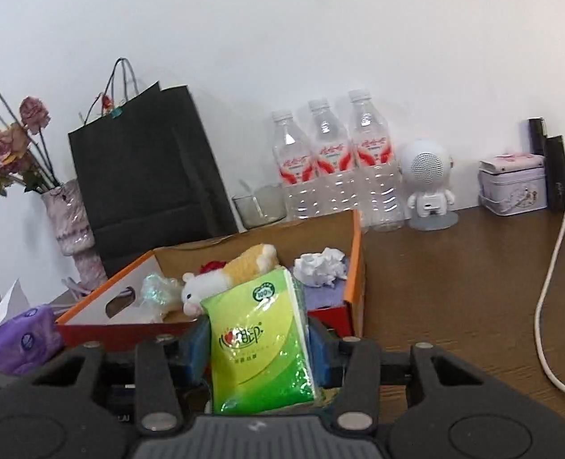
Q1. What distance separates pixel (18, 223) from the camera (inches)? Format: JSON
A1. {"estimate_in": 30.8}

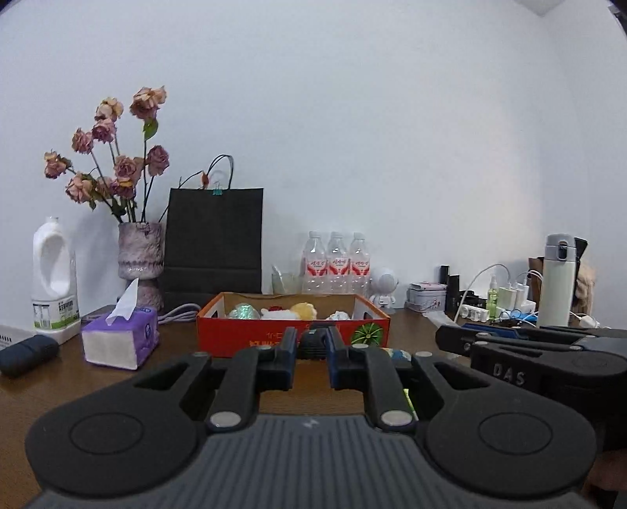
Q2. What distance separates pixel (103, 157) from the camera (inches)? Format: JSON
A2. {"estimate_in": 27.5}

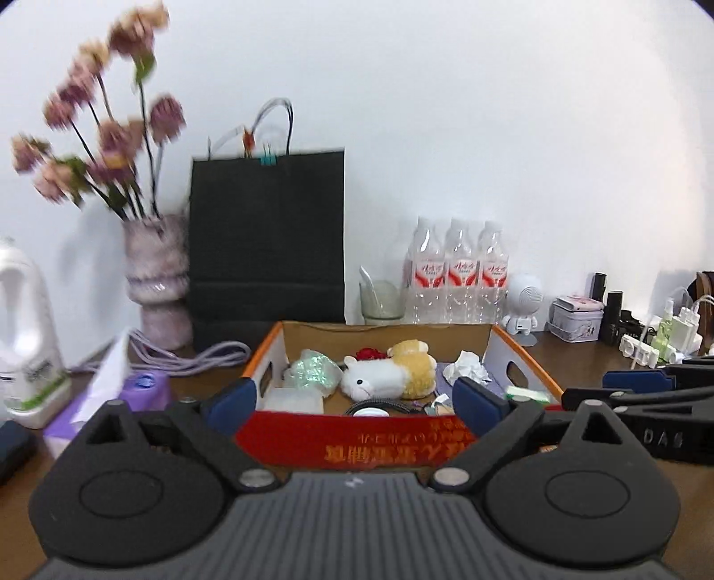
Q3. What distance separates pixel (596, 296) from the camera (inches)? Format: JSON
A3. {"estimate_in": 23.7}

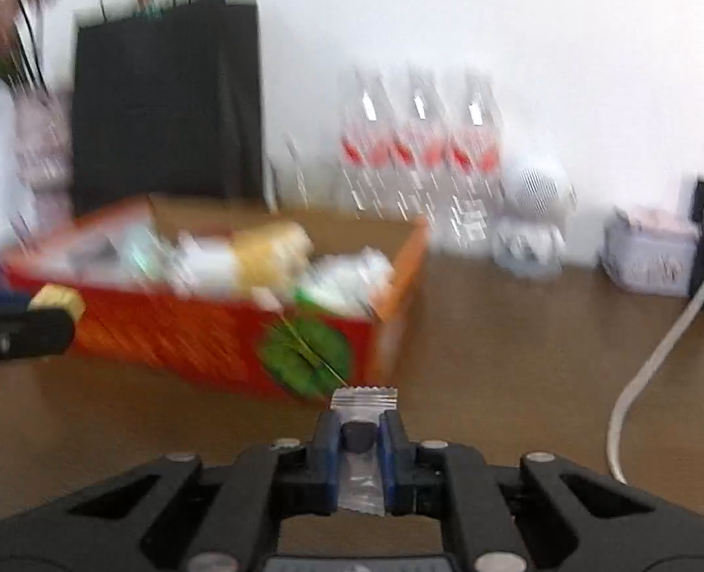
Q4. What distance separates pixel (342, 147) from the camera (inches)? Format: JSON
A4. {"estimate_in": 21.4}

